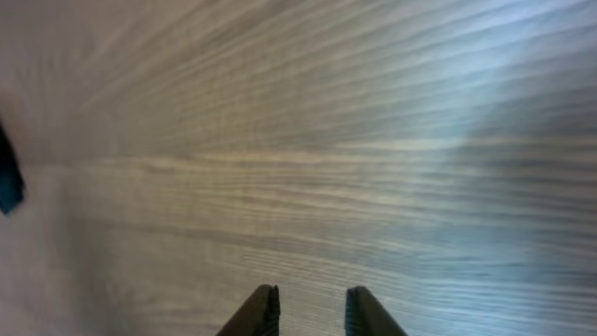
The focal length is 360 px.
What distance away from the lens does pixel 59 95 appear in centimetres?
41.4

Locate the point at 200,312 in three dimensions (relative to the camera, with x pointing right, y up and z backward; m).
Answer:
(-0.103, -0.153, -0.375)

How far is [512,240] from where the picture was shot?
0.633ft

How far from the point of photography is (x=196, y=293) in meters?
0.37

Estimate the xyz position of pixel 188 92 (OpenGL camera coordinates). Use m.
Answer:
(-0.091, 0.063, -0.300)

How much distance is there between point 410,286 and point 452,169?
0.284ft

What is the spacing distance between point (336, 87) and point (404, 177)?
0.07 meters

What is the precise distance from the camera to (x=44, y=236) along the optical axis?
0.54m

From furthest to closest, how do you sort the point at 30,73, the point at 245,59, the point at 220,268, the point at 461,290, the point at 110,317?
the point at 110,317 > the point at 30,73 > the point at 220,268 > the point at 245,59 > the point at 461,290

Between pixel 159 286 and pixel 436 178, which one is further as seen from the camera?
pixel 159 286

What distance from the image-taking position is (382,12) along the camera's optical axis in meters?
0.20

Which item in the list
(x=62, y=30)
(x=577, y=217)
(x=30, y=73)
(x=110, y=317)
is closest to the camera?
(x=577, y=217)

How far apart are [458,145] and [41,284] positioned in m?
0.70

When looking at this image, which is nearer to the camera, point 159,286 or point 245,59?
point 245,59

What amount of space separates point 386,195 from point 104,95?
30.3cm

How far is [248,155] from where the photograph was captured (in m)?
0.28

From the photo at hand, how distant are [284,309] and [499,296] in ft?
0.56

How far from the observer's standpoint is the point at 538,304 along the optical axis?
0.635 ft

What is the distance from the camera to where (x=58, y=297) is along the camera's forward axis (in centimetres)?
58.0

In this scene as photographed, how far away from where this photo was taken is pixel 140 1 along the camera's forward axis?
30.4 cm

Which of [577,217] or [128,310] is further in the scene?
[128,310]

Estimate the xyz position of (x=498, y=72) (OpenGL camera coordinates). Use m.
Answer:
(0.102, 0.049, -0.177)

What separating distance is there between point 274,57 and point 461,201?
153 millimetres
